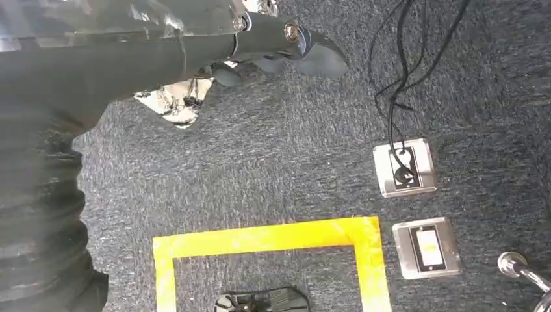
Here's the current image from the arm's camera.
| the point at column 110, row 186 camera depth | 82.1 centimetres |
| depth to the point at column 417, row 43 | 62.9 centimetres |
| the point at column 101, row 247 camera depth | 80.8 centimetres |
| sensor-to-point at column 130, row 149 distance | 81.7 centimetres |
